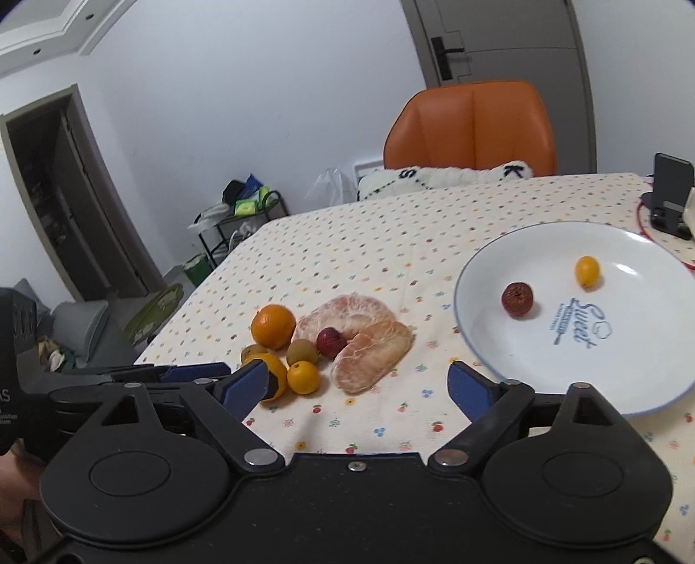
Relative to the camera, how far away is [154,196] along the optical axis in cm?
221.9

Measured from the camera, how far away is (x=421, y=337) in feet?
0.84

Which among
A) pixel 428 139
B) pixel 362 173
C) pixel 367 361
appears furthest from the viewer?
pixel 362 173

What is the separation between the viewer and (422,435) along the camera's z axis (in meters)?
0.18

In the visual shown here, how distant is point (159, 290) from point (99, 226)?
866mm

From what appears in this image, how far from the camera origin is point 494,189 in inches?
18.11

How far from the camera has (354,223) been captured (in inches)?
19.47

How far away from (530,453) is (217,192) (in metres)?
2.37

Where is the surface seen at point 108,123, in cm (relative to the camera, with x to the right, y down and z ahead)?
(-208.7, -137.4, 185.5)

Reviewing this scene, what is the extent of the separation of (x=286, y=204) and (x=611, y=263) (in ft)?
6.54

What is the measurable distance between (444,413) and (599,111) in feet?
5.80

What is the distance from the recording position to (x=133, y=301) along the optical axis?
2595mm

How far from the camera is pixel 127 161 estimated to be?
2.06 metres

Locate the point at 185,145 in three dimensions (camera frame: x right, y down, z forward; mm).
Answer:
(-1203, -991, 1889)

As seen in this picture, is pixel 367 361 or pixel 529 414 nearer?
pixel 529 414

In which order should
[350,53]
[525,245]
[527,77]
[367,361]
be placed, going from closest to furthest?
[367,361] → [525,245] → [527,77] → [350,53]

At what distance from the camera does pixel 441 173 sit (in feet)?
2.44

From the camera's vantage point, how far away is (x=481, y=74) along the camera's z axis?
1.28 metres

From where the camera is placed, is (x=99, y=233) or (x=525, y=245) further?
(x=99, y=233)

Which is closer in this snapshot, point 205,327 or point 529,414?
point 529,414

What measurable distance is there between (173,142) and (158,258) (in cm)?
110.1

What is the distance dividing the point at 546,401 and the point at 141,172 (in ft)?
9.44

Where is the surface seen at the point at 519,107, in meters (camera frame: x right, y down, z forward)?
(0.376, -0.417, 0.600)
